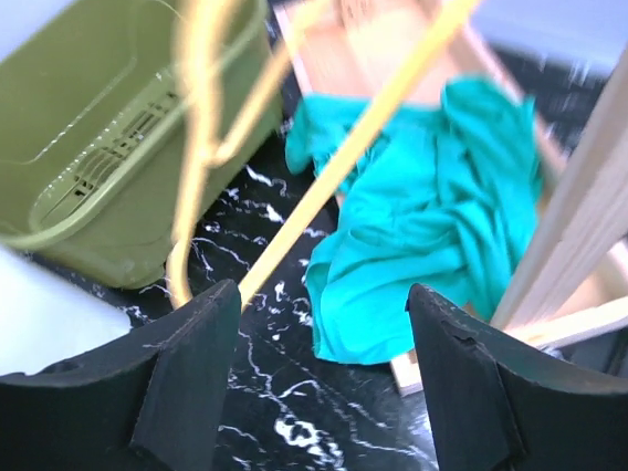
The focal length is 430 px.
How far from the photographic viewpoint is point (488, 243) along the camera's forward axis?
0.39 meters

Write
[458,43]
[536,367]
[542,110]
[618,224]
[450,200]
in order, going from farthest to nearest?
[458,43] → [542,110] → [450,200] → [618,224] → [536,367]

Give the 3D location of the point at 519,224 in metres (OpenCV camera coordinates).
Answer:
(0.203, -0.010, 0.416)

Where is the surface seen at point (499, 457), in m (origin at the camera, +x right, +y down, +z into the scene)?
(0.033, 0.040, 0.075)

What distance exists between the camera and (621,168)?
16.1cm

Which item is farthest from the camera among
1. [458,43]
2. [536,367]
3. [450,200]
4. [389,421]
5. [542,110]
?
[458,43]

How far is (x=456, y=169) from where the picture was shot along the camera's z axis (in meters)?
0.42

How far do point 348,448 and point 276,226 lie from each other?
0.26 metres

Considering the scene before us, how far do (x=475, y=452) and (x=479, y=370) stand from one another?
1.8 cm

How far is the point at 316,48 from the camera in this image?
660 millimetres

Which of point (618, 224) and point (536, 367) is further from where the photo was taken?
point (618, 224)

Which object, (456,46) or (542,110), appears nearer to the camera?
(542,110)

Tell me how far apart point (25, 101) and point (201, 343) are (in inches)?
23.24

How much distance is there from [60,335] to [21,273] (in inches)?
2.93

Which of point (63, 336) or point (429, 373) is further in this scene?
point (63, 336)

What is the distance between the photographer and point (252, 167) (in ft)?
1.91

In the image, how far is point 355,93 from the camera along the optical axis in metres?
0.60

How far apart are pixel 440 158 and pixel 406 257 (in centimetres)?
10.8

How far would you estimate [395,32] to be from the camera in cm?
64.2

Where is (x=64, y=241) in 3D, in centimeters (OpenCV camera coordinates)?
(-22.1, 0.5, 38.7)

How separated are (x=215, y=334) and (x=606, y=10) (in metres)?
0.72

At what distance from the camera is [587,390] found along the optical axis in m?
0.06

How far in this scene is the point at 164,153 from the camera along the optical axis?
423mm
